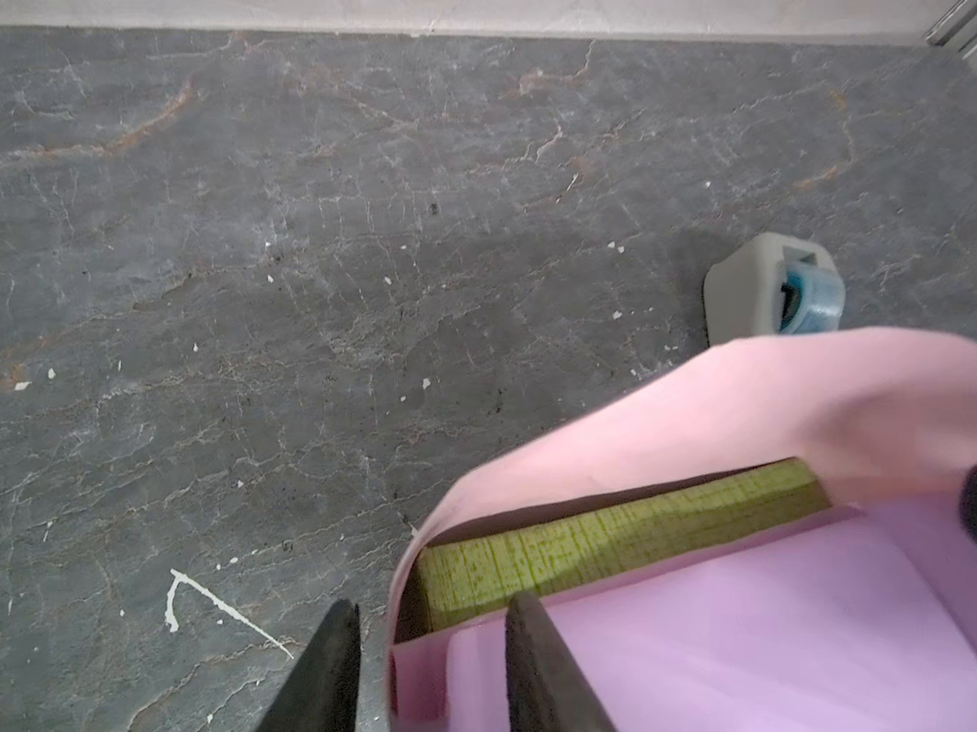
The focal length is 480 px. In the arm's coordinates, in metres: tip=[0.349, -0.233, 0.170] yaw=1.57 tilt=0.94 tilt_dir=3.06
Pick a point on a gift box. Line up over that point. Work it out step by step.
Gift box: at (603, 537)
Where the gripper would land: (418, 631)
Gap right in the picture ≈ 0.052 m
Gap up in the picture ≈ 0.021 m
Picture right, in the arm's axes = (cos(yaw), sin(yaw)) = (cos(1.57), sin(1.57)) = (0.001, 1.000)
Picture up, in the arm's axes = (-sin(yaw), cos(yaw)) = (-1.000, 0.001)
Move = gap right * picture right + gap up * picture up = 0.052 * (0.001, 1.000) + 0.021 * (-1.000, 0.001) = (-0.021, 0.052) m
Target = tip + move = (0.349, -0.233) + (-0.021, 0.052) = (0.328, -0.181) m
Distance to move = sqrt((-0.021)^2 + 0.052^2) = 0.056 m
Lined up before the move (within 0.02 m)? 0.056 >= 0.02, so no
